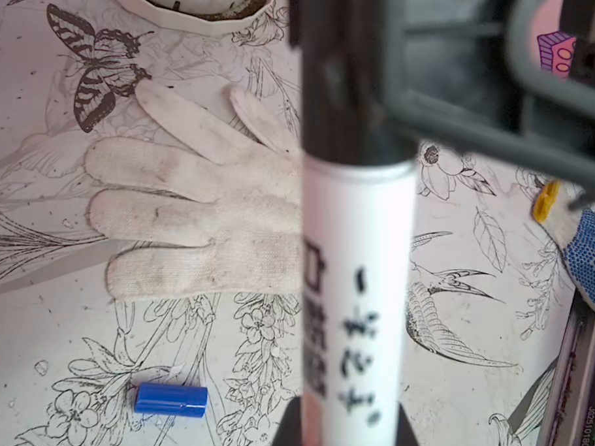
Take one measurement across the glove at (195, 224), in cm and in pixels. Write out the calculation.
Real span ≈ 12.3 cm
Endpoints: (190, 102), (198, 293)
Apparent span = √((198 - 190)² + (293 - 102)²) = 191 px
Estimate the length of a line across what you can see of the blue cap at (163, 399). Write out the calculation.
Real span ≈ 3.4 cm
Endpoints: (136, 397), (207, 403)
Apparent span = √((207 - 136)² + (403 - 397)²) = 71 px
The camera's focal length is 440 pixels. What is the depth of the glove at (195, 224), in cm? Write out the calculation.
Depth = focal length · real span / apparent span = 440 · 12.3 / 191 = 28.3 cm
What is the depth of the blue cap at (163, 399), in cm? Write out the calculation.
Depth = focal length · real span / apparent span = 440 · 3.4 / 71 = 21.1 cm
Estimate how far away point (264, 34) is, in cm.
37.6
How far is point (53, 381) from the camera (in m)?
0.21
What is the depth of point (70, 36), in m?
0.29
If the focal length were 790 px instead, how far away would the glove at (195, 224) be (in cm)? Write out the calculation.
Depth = focal length · real span / apparent span = 790 · 12.3 / 191 = 50.9 cm
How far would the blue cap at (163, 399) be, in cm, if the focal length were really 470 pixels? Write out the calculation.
Depth = focal length · real span / apparent span = 470 · 3.4 / 71 = 22.5 cm
